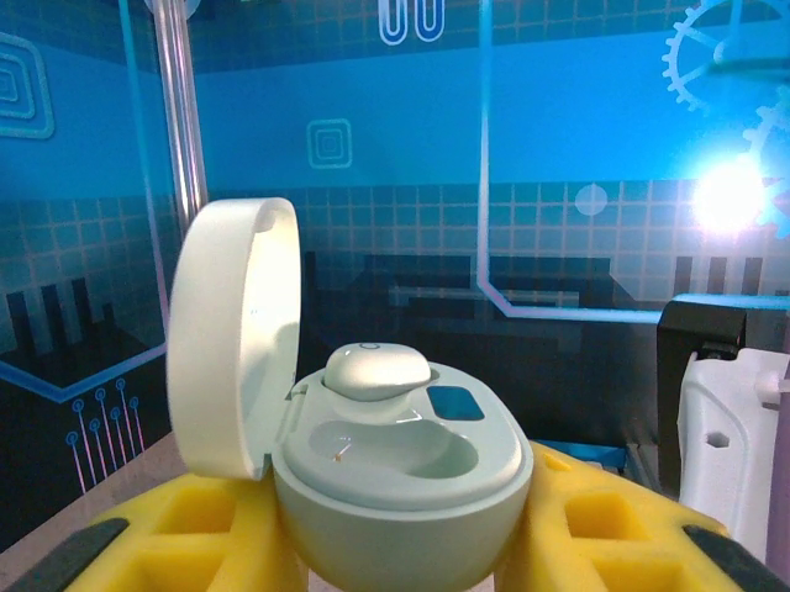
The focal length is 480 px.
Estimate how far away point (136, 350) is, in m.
0.752
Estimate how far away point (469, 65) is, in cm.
68.5
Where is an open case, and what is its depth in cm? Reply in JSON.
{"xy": [401, 493], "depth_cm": 5.8}
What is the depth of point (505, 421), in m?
0.079
